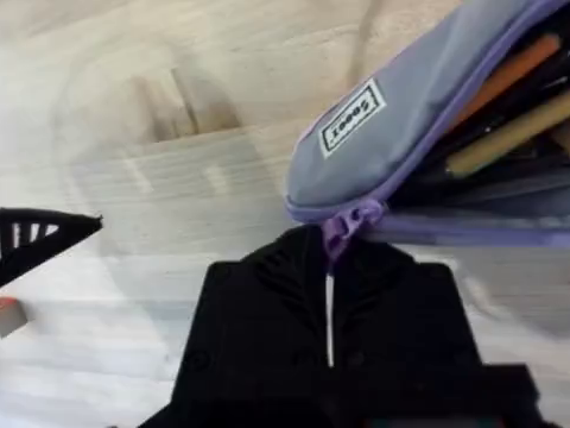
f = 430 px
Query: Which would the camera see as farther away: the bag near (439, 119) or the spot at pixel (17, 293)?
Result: The spot at pixel (17, 293)
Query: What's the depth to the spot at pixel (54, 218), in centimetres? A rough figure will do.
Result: 20 centimetres
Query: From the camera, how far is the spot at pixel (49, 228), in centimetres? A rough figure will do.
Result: 20 centimetres
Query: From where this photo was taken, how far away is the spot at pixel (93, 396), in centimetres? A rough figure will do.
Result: 50 centimetres
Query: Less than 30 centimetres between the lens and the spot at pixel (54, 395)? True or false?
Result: False
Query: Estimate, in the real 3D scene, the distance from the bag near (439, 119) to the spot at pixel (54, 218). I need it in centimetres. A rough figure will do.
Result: 17 centimetres
